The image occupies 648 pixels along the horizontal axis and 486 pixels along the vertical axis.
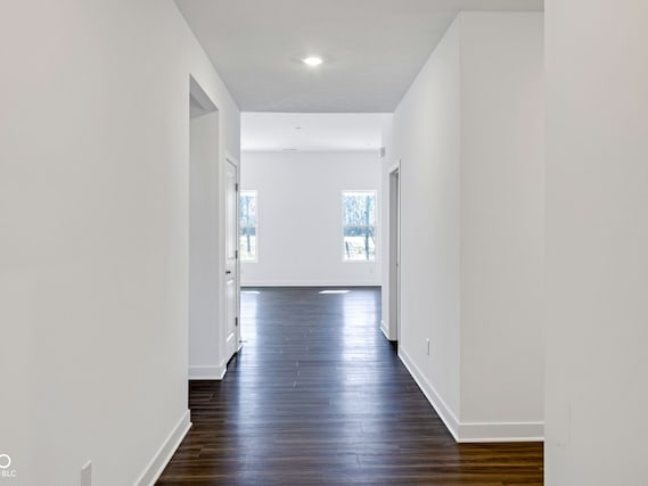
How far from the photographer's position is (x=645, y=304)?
139 centimetres

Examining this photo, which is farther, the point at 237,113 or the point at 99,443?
the point at 237,113

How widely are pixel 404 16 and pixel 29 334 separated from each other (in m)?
2.80

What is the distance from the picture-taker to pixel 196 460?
9.80 ft

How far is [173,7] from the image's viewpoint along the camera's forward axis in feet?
10.0

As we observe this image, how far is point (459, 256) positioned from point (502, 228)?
0.32 meters

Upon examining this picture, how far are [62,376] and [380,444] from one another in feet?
6.73

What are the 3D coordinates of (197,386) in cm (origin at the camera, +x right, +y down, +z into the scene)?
(-106, 121, 444)

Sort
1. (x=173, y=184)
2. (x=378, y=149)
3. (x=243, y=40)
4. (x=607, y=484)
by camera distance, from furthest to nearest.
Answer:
(x=378, y=149) → (x=243, y=40) → (x=173, y=184) → (x=607, y=484)

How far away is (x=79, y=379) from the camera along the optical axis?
1837 millimetres

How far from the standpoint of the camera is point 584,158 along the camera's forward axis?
1.71 metres

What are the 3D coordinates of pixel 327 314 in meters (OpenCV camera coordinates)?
(0.05, 1.11, 8.16)

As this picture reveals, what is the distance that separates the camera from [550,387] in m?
1.96

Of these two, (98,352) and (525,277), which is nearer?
(98,352)

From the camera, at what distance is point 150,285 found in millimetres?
2649

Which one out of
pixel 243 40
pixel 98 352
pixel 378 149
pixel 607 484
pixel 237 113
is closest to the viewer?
pixel 607 484

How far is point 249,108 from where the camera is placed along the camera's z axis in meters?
5.85

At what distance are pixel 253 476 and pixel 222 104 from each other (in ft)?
10.5

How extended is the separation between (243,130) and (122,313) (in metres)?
7.21

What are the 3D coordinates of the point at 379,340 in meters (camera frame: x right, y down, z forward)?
(0.67, 1.17, 6.29)

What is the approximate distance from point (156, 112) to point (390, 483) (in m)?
2.25

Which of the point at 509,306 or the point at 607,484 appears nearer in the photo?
the point at 607,484

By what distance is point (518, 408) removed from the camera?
10.8ft
